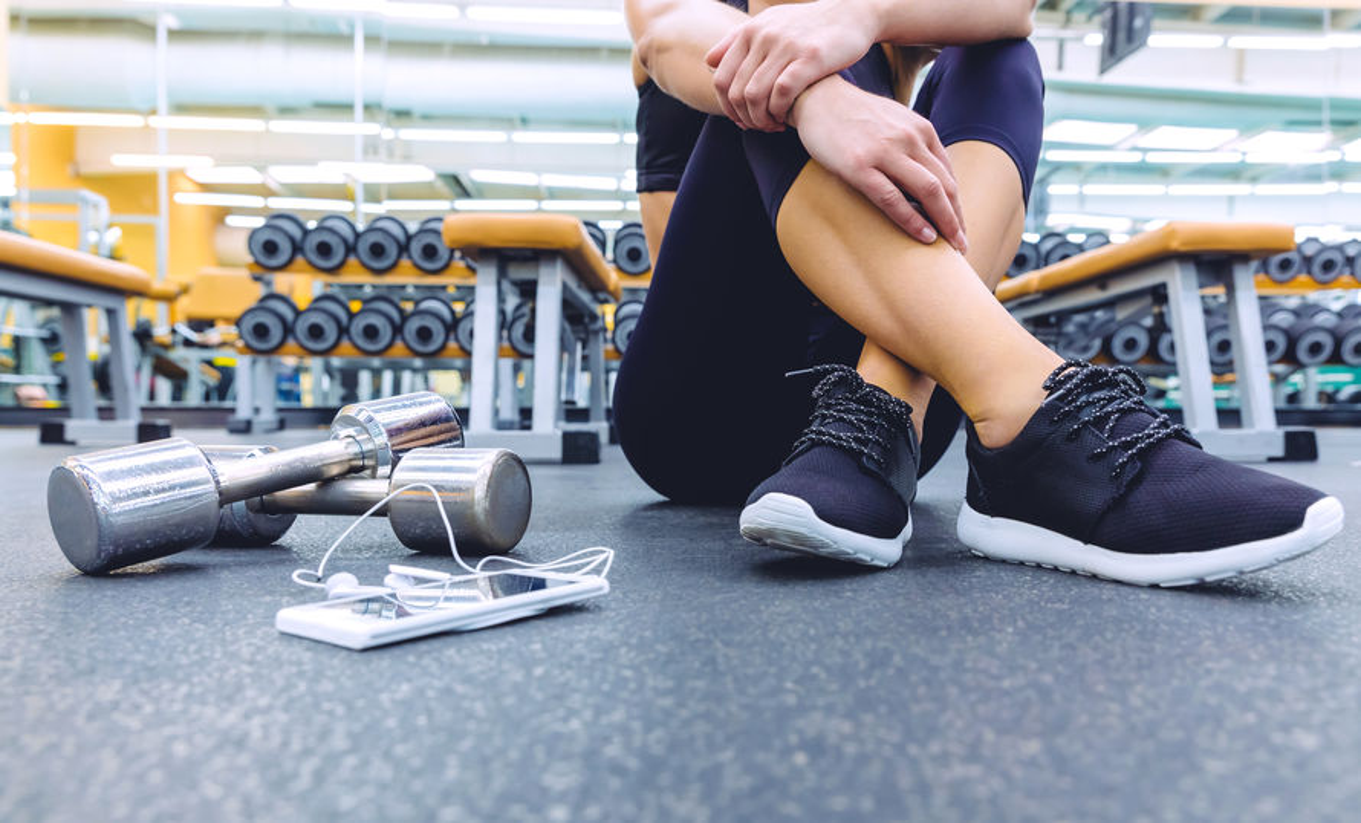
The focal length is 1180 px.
How far does the white smartphone seen at (442, 617) extend at its longest, in m? Reply in plain English.
close to 0.17 m
How broad is the black sneaker seen at (1130, 493), in m? Reply in plain English.
About 0.11 m.
how far away is the sneaker sole seen at (1143, 565) from the white smartphone seen at (442, 617)
Give it in m. Reply in plain English.
The distance is about 0.38 m.
How far away does the white smartphone seen at (442, 617) sit from the point where this was shot, in m? Reply in plain English.
Looks like 0.57 m.
